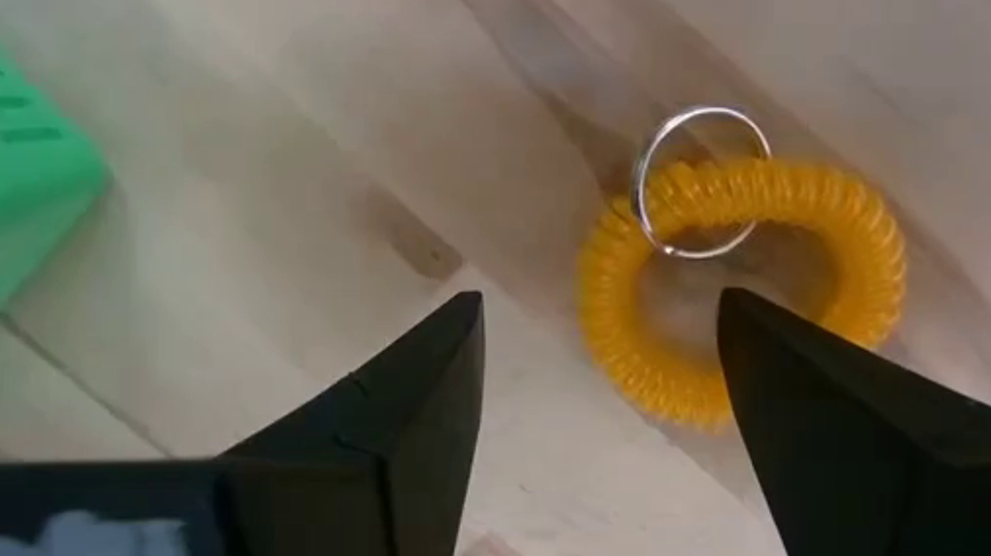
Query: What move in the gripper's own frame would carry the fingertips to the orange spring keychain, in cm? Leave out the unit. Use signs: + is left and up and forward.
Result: -1.9, +2.4, -0.1
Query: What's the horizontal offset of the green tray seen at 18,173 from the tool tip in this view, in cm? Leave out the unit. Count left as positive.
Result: +9.4
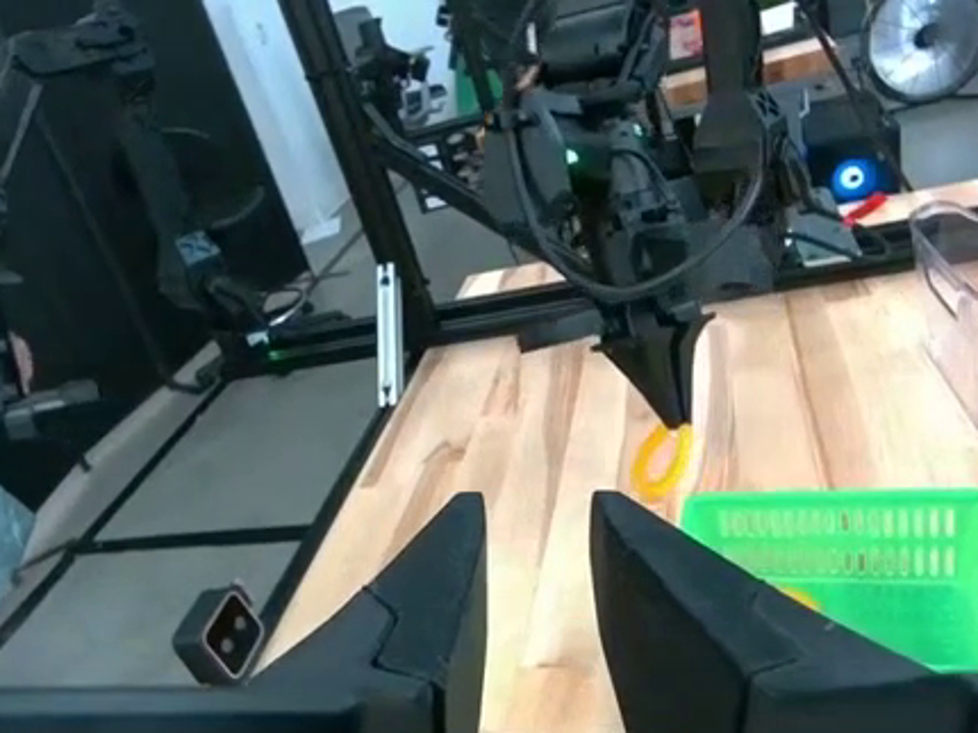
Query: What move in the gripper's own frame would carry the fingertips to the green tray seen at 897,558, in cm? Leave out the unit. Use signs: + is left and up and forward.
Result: -21.2, -16.0, +24.5
